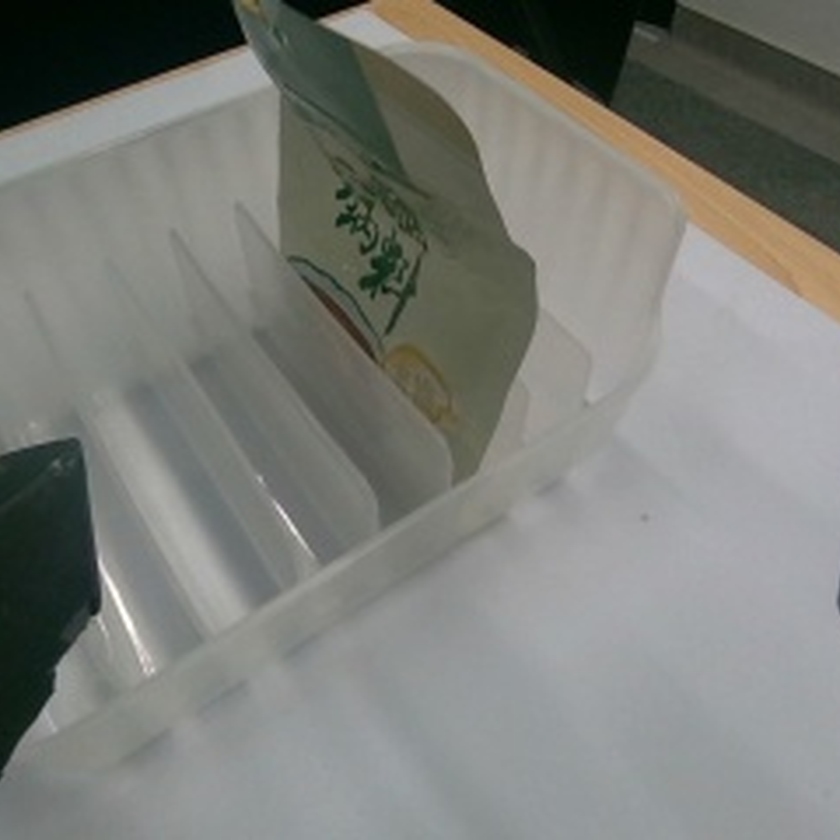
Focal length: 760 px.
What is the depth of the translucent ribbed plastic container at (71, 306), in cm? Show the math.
Physical size ≈ 16.0 cm
Edge pixels: (132, 140), (315, 628)
Apparent size = √((315 - 132)² + (628 - 140)²) = 521 px
Distance = focal length · physical size / apparent size = 760 · 16.0 / 521 = 23.3 cm
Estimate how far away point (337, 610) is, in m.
0.223
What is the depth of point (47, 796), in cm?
20.9
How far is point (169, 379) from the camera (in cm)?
29.1
